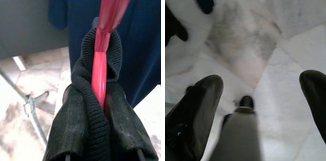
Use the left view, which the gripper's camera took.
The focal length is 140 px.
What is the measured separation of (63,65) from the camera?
3.007ft

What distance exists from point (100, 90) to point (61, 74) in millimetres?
820

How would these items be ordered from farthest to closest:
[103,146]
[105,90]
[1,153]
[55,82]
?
[55,82], [1,153], [105,90], [103,146]

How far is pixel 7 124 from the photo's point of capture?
2.393ft

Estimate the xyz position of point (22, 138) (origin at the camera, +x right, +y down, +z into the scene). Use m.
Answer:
(-0.291, 0.288, 0.680)

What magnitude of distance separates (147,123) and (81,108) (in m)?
0.71

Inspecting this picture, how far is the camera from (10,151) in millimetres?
649

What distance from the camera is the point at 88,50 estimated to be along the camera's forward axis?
3.34 inches

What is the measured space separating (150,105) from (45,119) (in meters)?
0.56

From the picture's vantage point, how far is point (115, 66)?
84mm

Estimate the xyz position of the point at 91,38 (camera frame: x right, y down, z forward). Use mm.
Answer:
(7, -25, 82)

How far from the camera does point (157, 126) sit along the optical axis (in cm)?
65.2

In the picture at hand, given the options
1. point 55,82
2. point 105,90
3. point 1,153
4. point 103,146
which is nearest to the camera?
point 103,146

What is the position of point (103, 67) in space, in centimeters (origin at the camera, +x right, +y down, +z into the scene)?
(1.3, -0.8, 7.7)

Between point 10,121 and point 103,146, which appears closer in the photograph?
point 103,146

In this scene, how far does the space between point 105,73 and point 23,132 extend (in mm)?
741

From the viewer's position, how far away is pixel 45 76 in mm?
882

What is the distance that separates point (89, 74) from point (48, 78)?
31.98 inches

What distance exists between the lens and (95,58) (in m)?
0.08

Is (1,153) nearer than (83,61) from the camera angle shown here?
No

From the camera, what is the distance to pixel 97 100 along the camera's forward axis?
0.06 m

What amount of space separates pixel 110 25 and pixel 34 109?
1.737 feet

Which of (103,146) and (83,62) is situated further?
(83,62)
